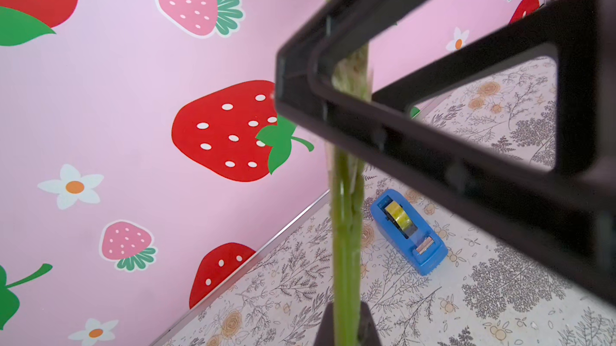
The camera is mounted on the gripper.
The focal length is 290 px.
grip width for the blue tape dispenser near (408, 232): 2.2 inches
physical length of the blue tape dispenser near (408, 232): 4.8 inches
